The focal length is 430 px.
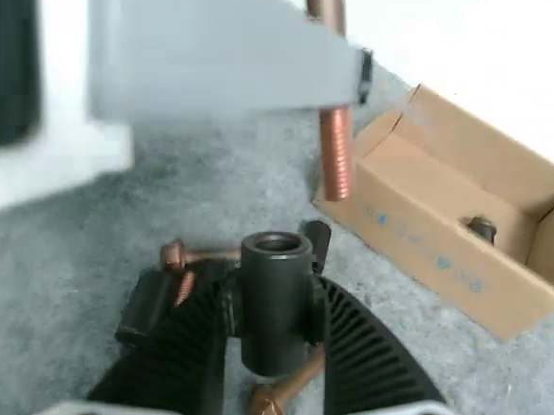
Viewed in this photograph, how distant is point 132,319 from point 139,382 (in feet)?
0.389

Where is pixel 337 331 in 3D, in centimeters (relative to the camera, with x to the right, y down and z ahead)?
(1.4, 2.9, 10.1)

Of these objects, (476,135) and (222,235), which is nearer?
(222,235)

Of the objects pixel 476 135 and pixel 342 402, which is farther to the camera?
pixel 476 135

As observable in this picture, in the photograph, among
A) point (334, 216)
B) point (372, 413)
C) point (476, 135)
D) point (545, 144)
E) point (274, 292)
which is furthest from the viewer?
point (545, 144)

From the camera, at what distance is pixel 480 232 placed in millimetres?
293

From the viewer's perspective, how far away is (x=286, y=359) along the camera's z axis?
0.114 meters

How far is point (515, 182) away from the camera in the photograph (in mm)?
345

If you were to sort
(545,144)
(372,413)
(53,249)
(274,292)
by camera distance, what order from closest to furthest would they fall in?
1. (372,413)
2. (274,292)
3. (53,249)
4. (545,144)

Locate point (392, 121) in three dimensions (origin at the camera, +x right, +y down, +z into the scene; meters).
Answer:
(0.098, -0.073, 0.355)

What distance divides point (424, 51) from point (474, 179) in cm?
16.4

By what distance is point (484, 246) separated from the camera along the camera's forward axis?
0.233 m

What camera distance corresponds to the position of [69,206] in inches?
9.47

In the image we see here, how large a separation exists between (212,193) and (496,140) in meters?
0.231

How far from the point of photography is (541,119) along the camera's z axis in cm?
39.7

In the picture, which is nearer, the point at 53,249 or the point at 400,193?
the point at 53,249

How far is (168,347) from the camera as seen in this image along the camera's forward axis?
9.1cm

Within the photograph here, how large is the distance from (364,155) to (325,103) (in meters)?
0.259

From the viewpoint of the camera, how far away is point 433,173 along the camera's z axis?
35.7 centimetres

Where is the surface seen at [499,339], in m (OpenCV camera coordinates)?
(0.135, 0.080, 0.256)

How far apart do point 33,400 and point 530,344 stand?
267mm

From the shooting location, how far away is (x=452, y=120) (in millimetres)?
350

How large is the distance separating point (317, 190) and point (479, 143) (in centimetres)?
15.9
